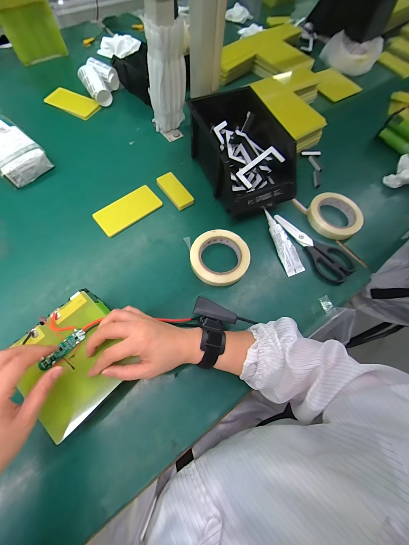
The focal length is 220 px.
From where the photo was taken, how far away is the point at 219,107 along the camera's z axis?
1.758 feet

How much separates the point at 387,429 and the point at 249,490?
14.8cm

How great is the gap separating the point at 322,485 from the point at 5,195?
715 millimetres

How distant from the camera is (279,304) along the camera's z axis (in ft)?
1.335

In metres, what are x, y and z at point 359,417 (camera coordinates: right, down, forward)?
(0.163, 0.153, 0.234)

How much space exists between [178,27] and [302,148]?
0.361m

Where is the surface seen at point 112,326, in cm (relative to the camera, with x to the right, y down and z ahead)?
(-12.0, 7.1, 28.9)

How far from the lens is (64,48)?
0.687m

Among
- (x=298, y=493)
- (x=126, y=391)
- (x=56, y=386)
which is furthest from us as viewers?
(x=126, y=391)

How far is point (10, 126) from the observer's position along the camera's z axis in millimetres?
507

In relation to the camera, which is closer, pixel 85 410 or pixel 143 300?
pixel 85 410

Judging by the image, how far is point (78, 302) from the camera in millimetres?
335

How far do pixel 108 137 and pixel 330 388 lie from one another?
0.707 meters

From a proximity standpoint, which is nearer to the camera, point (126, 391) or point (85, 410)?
point (85, 410)

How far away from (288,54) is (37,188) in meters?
0.827

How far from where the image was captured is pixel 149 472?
316mm

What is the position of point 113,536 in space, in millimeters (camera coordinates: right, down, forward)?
(-164, 474, 399)

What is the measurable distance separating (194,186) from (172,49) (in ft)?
0.836

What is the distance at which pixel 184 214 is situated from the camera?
495 mm

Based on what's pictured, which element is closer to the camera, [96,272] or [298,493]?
[298,493]

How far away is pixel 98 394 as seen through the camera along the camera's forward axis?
0.297 meters

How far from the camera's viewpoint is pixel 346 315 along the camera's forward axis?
431 millimetres

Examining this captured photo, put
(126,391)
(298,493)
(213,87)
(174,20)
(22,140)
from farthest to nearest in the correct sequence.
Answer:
1. (213,87)
2. (22,140)
3. (174,20)
4. (126,391)
5. (298,493)
